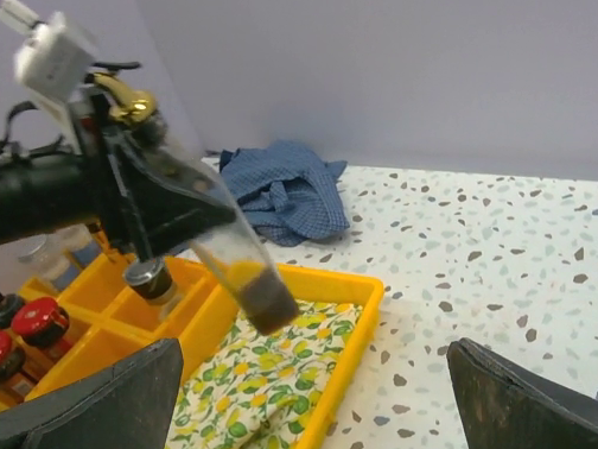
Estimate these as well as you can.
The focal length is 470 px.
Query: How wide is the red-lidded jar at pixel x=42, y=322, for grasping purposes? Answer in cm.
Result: 8.6 centimeters
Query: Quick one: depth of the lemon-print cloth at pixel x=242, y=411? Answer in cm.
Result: 52.8 centimeters
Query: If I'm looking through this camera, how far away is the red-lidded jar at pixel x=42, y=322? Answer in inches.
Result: 24.6 inches
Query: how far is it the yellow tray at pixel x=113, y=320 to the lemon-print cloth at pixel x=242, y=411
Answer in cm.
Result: 27.4 centimeters
